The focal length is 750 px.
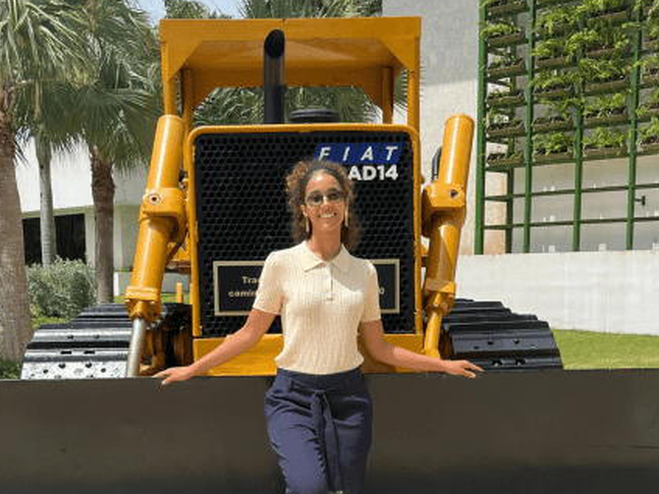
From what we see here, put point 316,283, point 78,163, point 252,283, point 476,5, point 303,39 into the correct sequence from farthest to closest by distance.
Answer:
point 78,163 > point 476,5 > point 303,39 > point 252,283 > point 316,283

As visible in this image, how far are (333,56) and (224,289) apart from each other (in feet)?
6.08

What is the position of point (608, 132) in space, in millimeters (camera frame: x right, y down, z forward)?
(5079, -2080, 13817)

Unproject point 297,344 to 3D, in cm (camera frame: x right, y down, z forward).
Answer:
(-11, 33, 256)

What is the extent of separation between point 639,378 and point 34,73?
846 centimetres

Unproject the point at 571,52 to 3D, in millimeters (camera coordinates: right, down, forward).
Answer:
(4510, -3644, 14163)

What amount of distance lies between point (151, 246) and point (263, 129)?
851 millimetres

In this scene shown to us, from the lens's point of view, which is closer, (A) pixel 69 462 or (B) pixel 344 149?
(A) pixel 69 462

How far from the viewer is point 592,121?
46.3 feet

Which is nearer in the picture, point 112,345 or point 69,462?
point 69,462

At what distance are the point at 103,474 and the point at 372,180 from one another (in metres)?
1.71

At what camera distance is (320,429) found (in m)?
2.53

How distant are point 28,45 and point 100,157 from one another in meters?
4.62

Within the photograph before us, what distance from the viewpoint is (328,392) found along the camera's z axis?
258 centimetres

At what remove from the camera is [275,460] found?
9.50 ft

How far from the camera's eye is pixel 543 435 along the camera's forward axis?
2954 millimetres

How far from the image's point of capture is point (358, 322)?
2.63 metres

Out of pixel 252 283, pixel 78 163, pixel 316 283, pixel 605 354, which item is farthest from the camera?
pixel 78 163

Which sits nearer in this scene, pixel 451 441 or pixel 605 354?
pixel 451 441

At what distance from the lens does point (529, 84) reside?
14485 millimetres

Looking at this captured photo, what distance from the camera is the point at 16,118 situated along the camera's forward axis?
11.7 metres

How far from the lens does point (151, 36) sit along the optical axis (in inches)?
473

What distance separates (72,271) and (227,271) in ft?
58.9
